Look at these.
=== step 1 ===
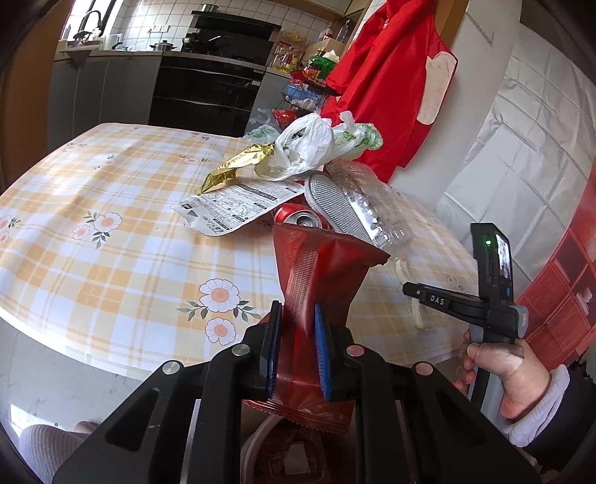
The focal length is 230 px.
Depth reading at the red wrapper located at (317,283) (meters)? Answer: about 0.119m
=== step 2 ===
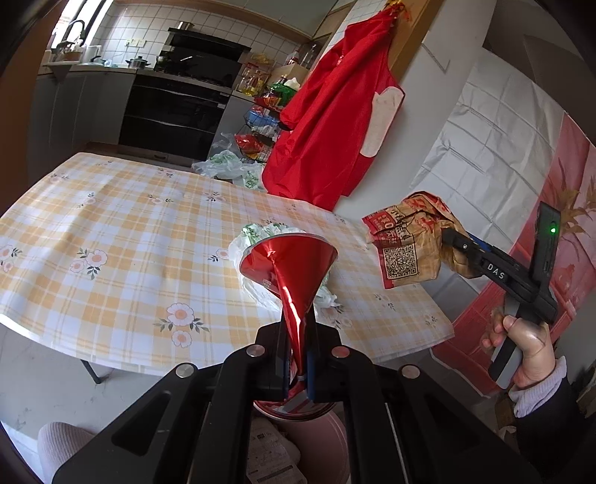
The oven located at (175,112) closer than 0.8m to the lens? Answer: no
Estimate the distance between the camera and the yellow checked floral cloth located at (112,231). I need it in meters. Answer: about 0.315m
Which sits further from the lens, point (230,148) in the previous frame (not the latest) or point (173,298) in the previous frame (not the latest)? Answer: point (230,148) in the previous frame (not the latest)
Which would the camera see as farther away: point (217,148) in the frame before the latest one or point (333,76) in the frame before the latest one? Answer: point (333,76) in the frame before the latest one
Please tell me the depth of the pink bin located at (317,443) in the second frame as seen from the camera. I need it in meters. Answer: about 0.350m
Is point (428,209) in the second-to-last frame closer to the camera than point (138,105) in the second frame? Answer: yes
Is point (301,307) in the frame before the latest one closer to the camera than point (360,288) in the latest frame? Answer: yes
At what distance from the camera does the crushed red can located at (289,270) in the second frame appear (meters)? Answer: about 0.097m
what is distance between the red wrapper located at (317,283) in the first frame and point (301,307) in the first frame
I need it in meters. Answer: about 0.015m
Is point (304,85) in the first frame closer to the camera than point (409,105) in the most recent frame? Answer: no
